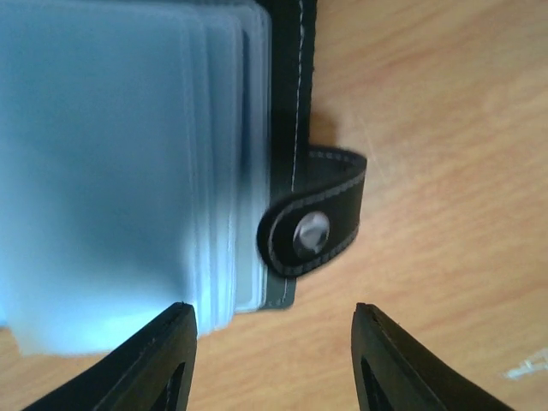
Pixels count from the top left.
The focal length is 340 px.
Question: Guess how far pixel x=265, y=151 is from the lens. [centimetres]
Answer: The camera is 8.9 centimetres from pixel x=265, y=151.

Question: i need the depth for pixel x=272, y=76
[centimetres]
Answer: Maybe 8.1 centimetres.

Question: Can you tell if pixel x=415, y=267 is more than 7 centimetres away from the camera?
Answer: Yes

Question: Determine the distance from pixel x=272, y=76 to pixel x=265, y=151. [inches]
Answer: ~0.7 inches

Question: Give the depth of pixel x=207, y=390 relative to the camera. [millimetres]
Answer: The depth is 148 millimetres.

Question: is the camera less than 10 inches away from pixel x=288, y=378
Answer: Yes

